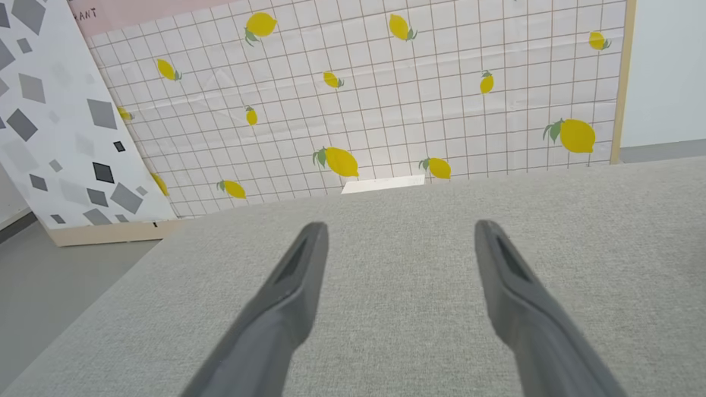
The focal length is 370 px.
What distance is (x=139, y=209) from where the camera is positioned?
1250mm

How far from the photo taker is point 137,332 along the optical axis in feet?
1.109

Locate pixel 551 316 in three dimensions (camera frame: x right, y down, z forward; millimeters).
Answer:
(48, 29, 85)

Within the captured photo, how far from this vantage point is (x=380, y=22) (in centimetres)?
83.3

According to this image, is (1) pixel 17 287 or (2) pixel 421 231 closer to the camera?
(2) pixel 421 231

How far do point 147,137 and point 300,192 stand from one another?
0.461 metres

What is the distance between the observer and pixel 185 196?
3.896 feet

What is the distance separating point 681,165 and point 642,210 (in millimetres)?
119

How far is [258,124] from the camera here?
1.016 metres

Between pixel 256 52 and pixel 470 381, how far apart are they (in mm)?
898

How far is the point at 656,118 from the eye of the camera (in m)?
0.945

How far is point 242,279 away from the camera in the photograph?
36.4 centimetres

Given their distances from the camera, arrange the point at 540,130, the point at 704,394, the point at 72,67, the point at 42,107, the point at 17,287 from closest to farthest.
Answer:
the point at 704,394, the point at 540,130, the point at 72,67, the point at 42,107, the point at 17,287

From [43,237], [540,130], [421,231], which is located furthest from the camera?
[43,237]

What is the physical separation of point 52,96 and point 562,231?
1327 millimetres

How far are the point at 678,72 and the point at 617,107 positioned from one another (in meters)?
0.267

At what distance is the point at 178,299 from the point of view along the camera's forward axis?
365 mm

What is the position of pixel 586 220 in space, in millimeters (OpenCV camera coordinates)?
(205, 19, 312)

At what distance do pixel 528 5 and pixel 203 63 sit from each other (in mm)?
766

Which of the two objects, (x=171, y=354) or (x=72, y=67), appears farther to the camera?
(x=72, y=67)

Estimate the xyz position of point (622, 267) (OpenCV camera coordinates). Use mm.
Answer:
(195, 50, 252)

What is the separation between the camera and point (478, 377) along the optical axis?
209 millimetres

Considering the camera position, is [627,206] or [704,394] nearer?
[704,394]
